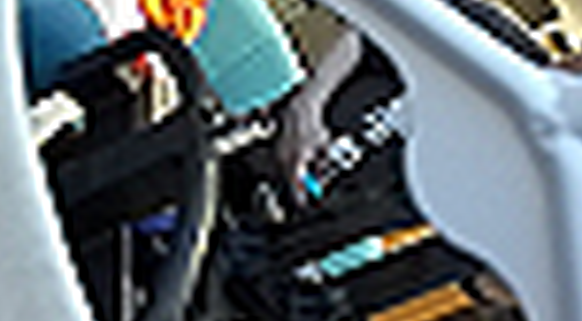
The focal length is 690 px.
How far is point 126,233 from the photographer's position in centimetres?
87.3

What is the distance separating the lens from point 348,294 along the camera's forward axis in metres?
1.318

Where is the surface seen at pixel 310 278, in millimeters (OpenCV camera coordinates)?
(39, 216, 1284)

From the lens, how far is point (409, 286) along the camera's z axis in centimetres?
126.2

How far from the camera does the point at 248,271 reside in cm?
116.0

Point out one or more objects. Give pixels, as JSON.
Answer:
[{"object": "hanger", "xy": [509, 103]}]

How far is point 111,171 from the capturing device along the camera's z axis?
829 millimetres

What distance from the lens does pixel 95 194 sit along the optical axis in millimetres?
831

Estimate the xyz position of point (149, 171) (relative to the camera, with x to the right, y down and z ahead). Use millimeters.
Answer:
(-159, 12, 813)

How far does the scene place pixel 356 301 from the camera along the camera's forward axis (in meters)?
1.305

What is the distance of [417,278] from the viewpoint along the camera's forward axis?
126.5 centimetres

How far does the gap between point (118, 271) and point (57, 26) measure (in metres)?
0.389
